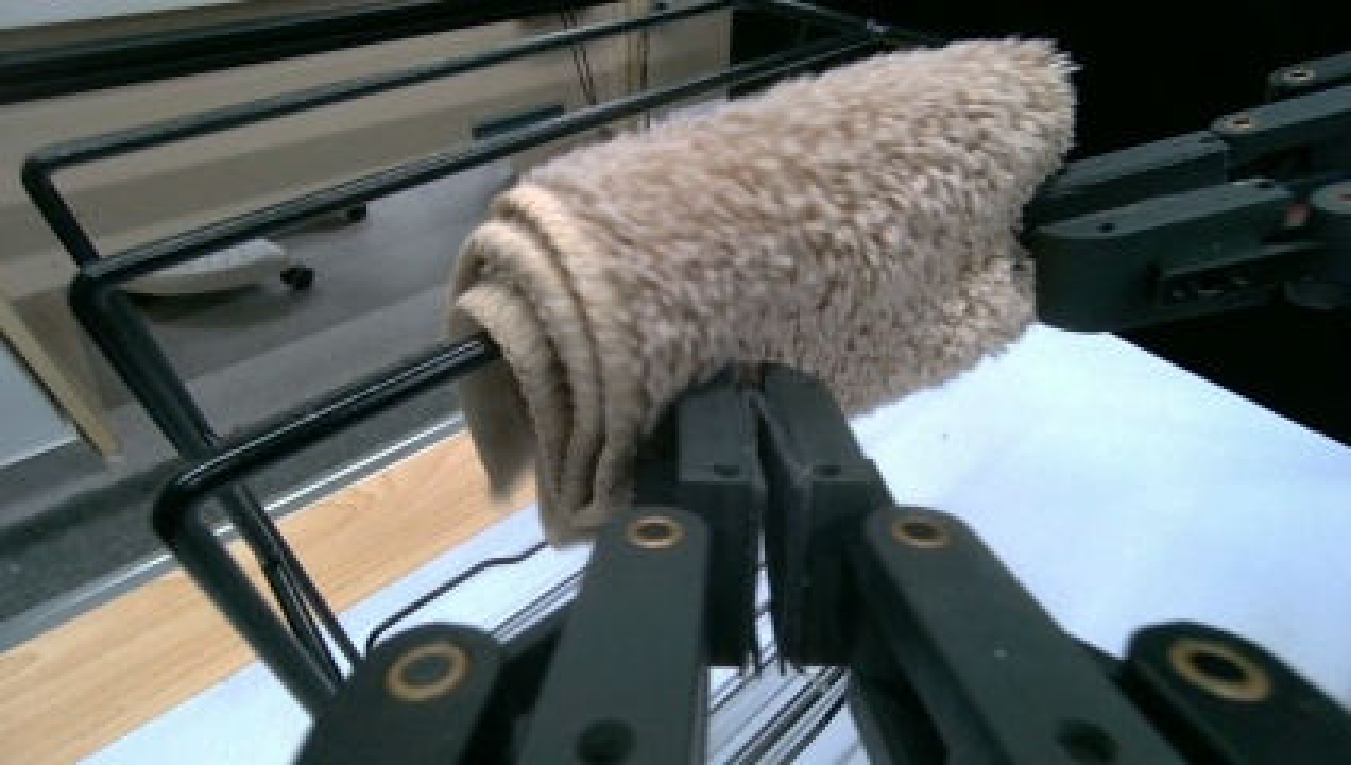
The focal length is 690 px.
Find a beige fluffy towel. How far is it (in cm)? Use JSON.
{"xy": [785, 231], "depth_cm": 11.3}
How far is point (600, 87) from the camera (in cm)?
145.4
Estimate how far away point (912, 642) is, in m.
0.057
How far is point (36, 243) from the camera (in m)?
1.013
